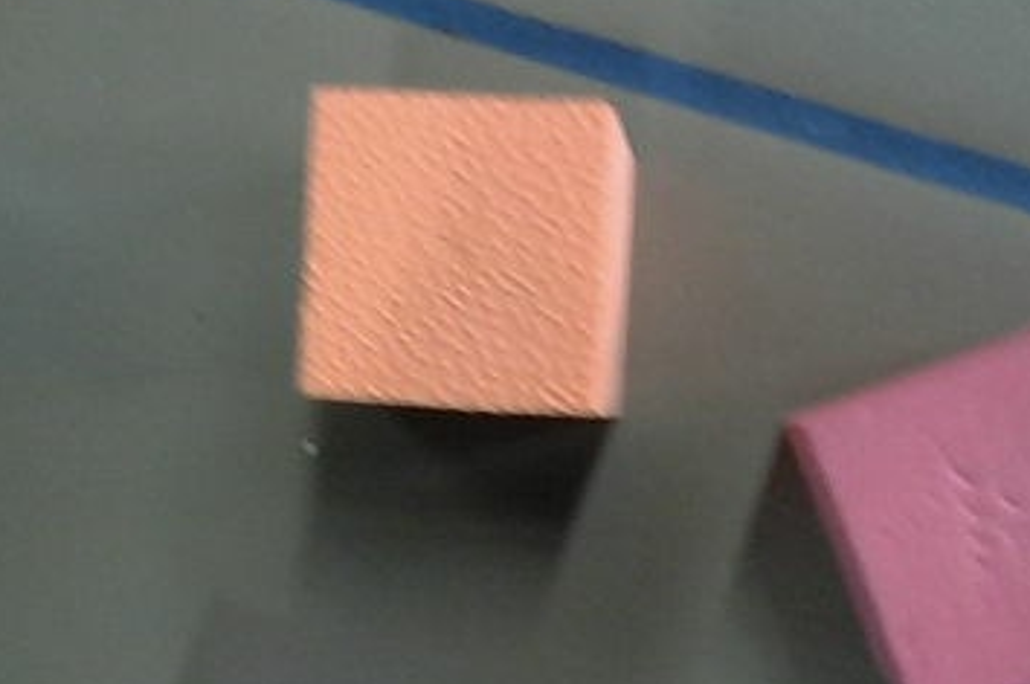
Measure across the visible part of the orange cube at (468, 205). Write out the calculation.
True size ≈ 6.1 cm
Edges: (459, 408), (474, 93)
Size in pixels = sqrt((474 - 459)^2 + (408 - 93)^2) = 315 px
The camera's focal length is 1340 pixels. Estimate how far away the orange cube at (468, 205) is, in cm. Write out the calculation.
Distance = focal length * true size / size in pixels = 1340 * 6.1 / 315 = 25.9 cm
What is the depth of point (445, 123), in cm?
26.1
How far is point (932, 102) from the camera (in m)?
0.308
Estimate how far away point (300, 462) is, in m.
0.326
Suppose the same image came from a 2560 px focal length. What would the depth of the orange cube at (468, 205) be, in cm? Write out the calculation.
Distance = focal length * true size / size in pixels = 2560 * 6.1 / 315 = 49.6 cm
